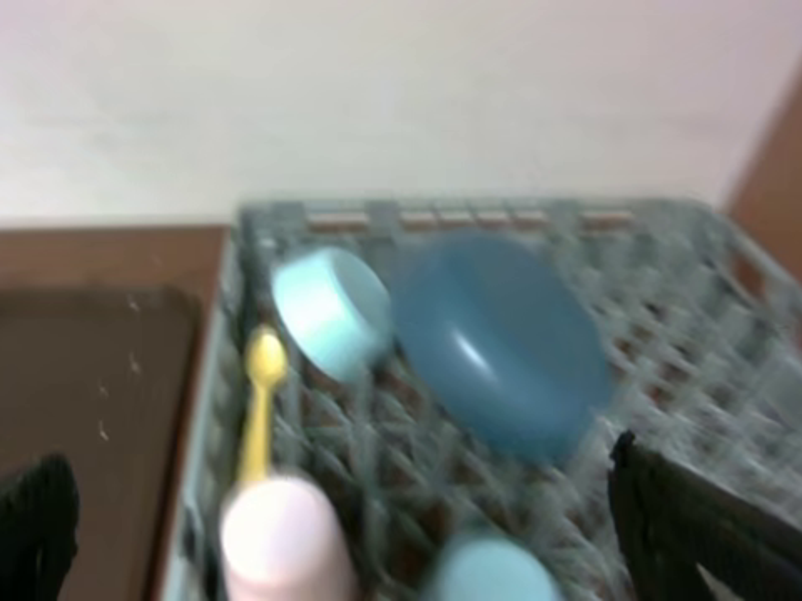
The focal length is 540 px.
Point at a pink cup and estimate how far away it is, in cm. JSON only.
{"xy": [288, 565], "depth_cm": 25.1}
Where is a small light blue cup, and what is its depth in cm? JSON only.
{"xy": [328, 291], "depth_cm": 42.0}
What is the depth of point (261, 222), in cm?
54.9
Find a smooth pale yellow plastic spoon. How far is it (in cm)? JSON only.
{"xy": [264, 351], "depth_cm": 47.8}
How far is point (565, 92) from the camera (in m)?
0.603
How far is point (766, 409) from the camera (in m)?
0.448
